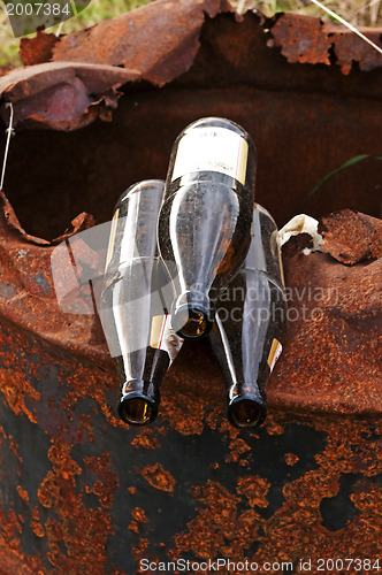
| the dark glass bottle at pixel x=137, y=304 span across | 7 cm |
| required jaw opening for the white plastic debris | 4 cm |
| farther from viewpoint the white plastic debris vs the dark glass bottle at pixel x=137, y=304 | the white plastic debris |
